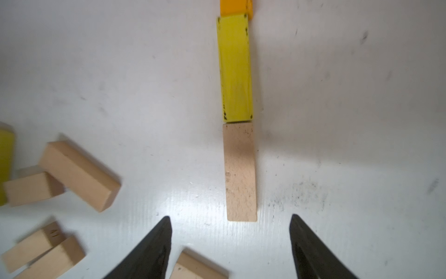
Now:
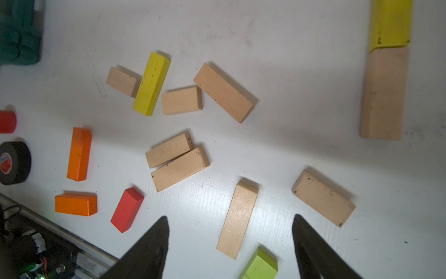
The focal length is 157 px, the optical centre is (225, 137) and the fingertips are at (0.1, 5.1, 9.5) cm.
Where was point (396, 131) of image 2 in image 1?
[252, 212]
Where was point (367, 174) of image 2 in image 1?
[240, 250]
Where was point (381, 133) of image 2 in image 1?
[240, 216]
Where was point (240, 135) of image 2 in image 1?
[109, 222]
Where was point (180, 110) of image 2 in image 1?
[31, 200]
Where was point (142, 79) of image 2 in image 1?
out of view
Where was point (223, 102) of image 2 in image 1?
[78, 190]
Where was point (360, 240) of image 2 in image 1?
out of view
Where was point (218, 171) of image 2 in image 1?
[97, 261]
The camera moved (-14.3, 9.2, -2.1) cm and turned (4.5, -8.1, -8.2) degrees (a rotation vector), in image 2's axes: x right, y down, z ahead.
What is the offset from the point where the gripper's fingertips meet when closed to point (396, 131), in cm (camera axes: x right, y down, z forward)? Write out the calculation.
Match in image 1: (252, 212)
Lens distortion: small
With the camera's turn undone = (252, 212) rotated by (-4.5, 8.1, 8.2) degrees = (264, 235)
Parallax in x = 264 - 396 = -132 px
Pixels from centre = 264 - 225 = 39 px
Depth = (focal length * move right - pixels from centre * move ahead) / parallax = (157 * (-14.3) - 39 * (-2.1)) / (-132) = (-2245.1 - (-81.9)) / (-132) = -2163.2 / (-132) = 16.4 cm
Right of the camera ~ 18.1 cm
Down from the camera ~ -0.6 cm
Offset = (right, down, depth) - fingertips = (18.1, -0.6, 16.4) - (0.1, 5.1, 9.5) = (18.0, -5.7, 6.9) cm
Between the fingers? no
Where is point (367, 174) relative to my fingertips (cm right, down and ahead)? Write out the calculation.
Match in image 1: (240, 250)
Lens distortion: small
With the camera's turn undone = (240, 250) rotated by (-4.5, 8.1, 8.2) degrees = (246, 275)
Parallax in x = 246 - 367 = -121 px
Pixels from centre = 246 - 225 = 21 px
Depth = (focal length * move right - pixels from centre * move ahead) / parallax = (157 * (-14.3) - 21 * (-2.1)) / (-121) = (-2245.1 - (-44.1)) / (-121) = -2201 / (-121) = 18.2 cm
Right of the camera ~ 16.6 cm
Down from the camera ~ 4.1 cm
Offset = (right, down, depth) - fingertips = (16.6, 4.1, 18.2) - (0.1, 5.1, 9.5) = (16.5, -1.0, 8.7) cm
Between the fingers? no
